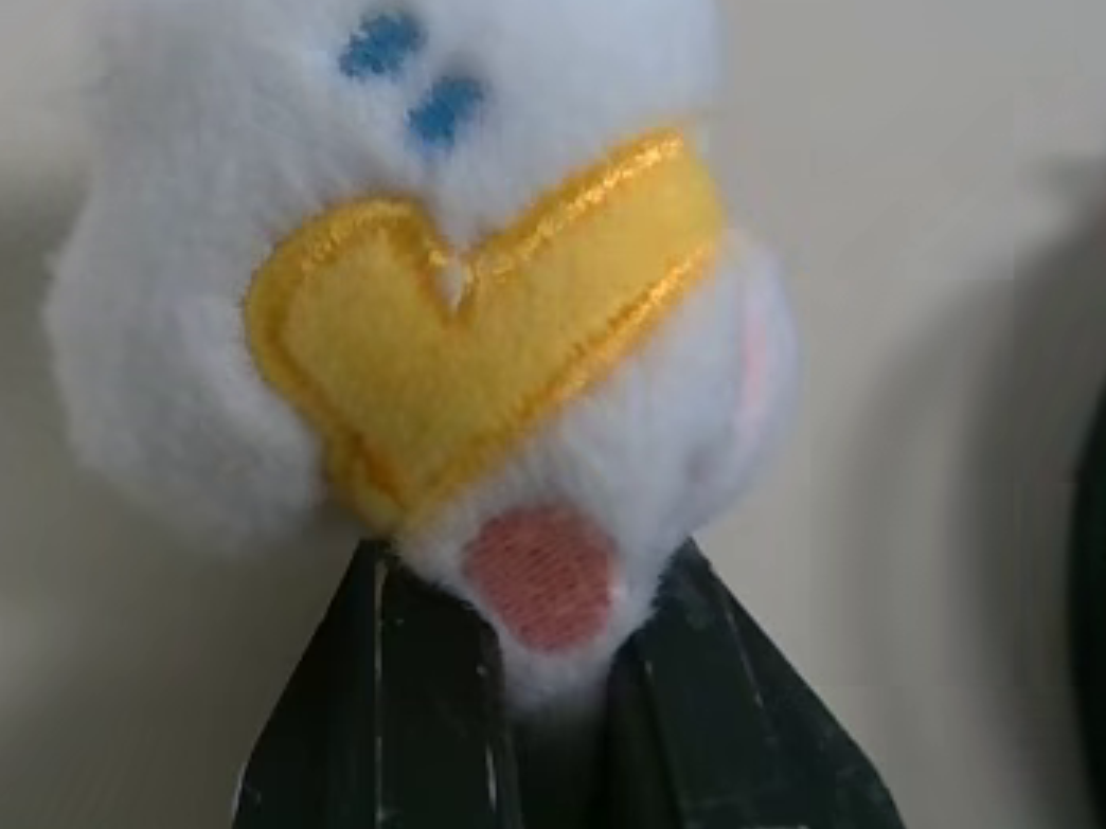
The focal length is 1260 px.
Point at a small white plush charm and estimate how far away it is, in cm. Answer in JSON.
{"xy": [424, 230], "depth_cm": 7.4}
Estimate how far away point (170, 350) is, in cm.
7.7
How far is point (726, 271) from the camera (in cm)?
7.8
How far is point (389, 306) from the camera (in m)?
0.073
